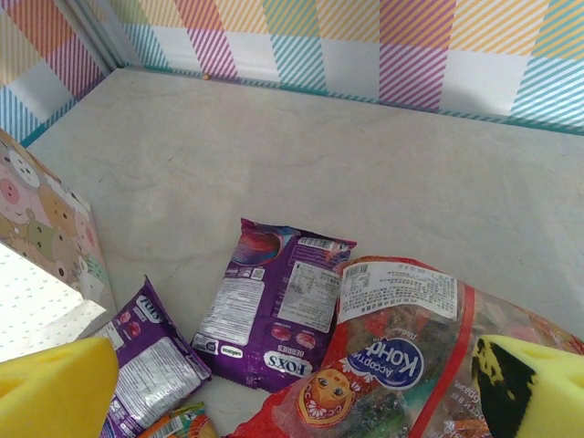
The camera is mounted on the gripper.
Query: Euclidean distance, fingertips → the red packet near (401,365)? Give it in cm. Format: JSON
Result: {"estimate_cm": 16.6}
